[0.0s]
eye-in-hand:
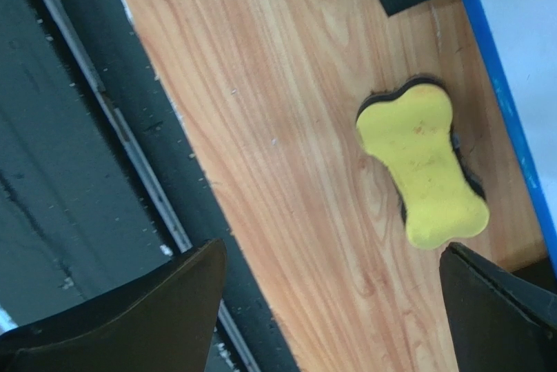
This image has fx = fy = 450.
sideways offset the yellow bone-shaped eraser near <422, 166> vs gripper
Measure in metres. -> Right by 0.038 m.
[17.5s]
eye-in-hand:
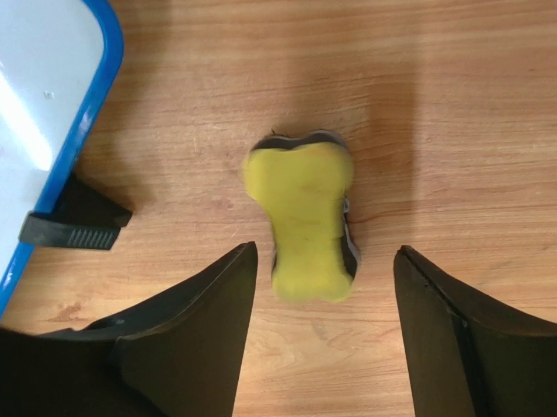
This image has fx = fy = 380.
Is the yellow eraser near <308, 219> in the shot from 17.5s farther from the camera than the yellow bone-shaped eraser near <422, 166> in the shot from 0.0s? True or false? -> False.
